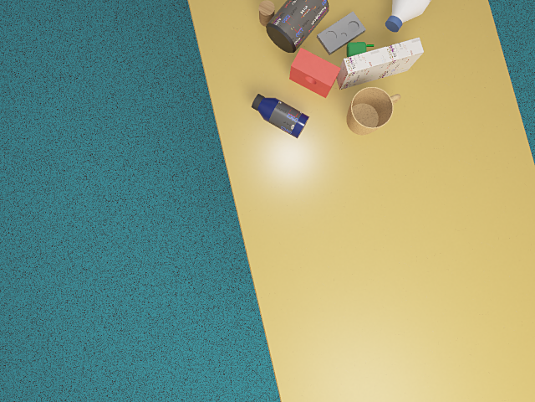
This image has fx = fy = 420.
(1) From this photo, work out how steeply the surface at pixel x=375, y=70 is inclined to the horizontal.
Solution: about 90°
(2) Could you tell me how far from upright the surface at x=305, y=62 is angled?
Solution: about 90°
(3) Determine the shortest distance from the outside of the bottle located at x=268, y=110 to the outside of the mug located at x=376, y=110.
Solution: about 7 centimetres
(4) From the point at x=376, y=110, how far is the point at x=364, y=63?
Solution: about 11 centimetres
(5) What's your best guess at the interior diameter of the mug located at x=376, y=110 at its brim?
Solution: about 7 centimetres
